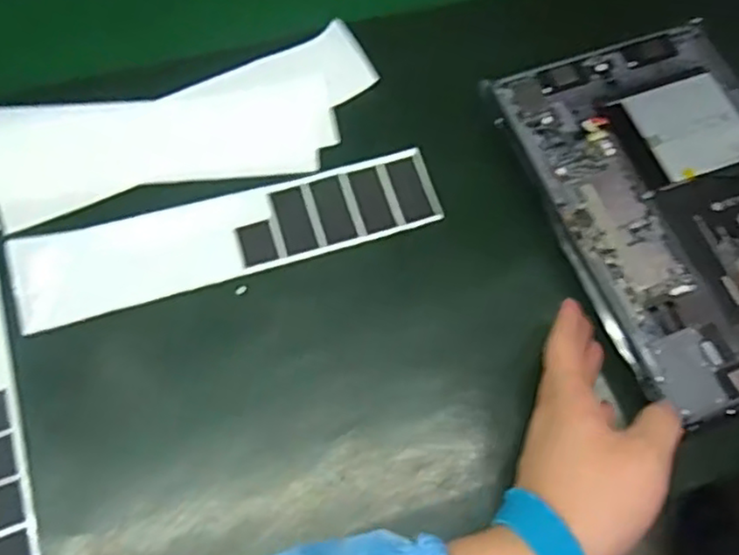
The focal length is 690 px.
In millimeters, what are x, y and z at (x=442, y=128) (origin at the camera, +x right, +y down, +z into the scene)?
(51, -104, 477)

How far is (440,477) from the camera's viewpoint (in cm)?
39.1

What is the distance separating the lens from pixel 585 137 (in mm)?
458

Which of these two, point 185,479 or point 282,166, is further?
point 282,166

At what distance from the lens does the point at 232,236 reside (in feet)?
1.49

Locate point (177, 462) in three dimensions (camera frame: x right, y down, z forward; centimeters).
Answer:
(-11.1, 10.7, 40.5)

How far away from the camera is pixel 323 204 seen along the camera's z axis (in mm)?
465

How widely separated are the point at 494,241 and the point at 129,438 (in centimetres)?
25.1

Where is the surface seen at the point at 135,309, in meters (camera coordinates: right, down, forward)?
(-0.144, 0.020, 0.435)

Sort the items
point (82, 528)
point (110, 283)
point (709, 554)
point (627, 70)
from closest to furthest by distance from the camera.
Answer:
point (82, 528)
point (110, 283)
point (627, 70)
point (709, 554)

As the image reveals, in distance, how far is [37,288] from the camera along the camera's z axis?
1.401 ft

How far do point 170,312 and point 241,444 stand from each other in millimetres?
94

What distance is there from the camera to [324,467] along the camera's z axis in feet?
1.32

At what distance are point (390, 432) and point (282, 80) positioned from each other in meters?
0.26

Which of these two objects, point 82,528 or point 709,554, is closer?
point 82,528

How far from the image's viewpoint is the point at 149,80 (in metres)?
0.50

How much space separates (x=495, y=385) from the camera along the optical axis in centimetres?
40.4

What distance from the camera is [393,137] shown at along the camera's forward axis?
1.577 feet

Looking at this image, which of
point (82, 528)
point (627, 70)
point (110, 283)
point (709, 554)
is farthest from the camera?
point (709, 554)

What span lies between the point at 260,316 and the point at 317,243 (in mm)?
60

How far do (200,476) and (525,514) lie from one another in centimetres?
19.3

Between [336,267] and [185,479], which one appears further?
[336,267]

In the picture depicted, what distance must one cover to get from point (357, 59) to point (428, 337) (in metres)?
0.21
